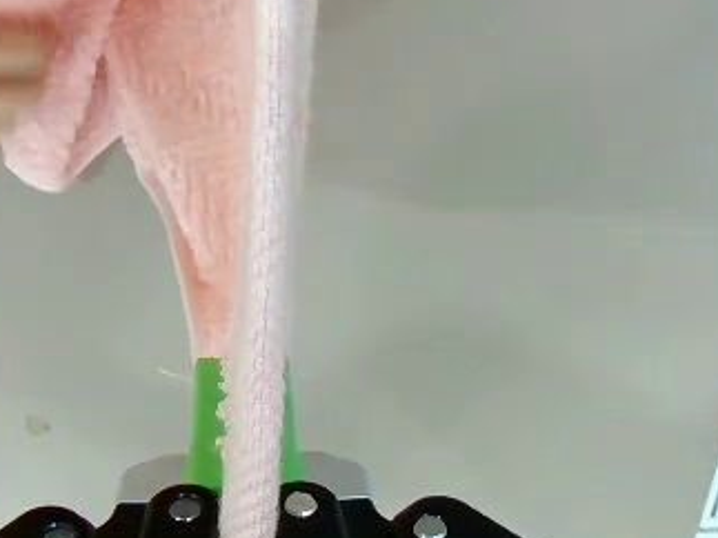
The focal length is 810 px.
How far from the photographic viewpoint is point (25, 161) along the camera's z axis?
462 millimetres

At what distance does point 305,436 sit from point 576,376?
0.187 metres

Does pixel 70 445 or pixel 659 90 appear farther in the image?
pixel 70 445

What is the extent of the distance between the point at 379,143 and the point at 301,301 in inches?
4.44

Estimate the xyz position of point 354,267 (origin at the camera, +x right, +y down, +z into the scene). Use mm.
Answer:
(-3, -1, 509)

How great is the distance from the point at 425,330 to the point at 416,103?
0.144m

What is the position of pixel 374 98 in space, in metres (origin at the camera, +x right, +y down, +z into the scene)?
(0.010, -0.102, 0.478)

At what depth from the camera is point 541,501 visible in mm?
553

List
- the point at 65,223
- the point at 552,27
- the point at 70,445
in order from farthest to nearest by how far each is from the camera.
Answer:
the point at 70,445, the point at 65,223, the point at 552,27

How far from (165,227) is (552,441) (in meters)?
0.296

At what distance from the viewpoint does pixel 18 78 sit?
1.312 ft

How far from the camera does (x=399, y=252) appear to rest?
1.658 ft

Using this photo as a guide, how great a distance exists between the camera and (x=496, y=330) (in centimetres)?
51.8

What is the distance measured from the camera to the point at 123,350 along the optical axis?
533 mm

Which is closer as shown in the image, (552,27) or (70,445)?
(552,27)

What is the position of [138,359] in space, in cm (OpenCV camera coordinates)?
(-14.8, 6.3, 53.5)

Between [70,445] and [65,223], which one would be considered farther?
[70,445]

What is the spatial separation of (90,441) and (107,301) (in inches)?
4.43

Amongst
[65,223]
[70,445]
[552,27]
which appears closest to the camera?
[552,27]

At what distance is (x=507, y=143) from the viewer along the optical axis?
0.483 m

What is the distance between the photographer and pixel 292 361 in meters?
0.529

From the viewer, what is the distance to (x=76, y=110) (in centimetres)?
43.9

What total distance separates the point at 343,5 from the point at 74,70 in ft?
0.534
